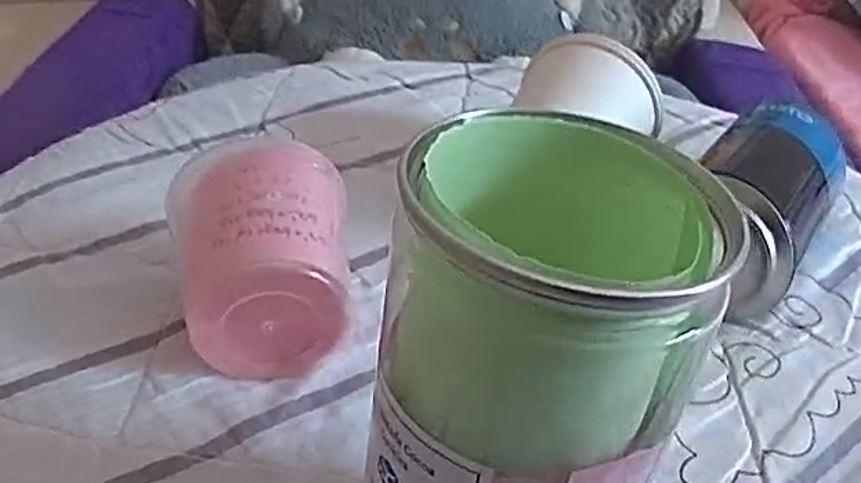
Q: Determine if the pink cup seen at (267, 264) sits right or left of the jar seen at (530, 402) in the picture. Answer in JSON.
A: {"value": "left"}
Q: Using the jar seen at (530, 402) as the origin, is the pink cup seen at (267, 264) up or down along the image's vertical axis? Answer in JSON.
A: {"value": "up"}
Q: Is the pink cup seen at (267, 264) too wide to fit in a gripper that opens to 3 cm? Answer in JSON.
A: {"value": true}
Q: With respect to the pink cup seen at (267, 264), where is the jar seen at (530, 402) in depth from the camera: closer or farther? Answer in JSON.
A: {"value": "closer"}
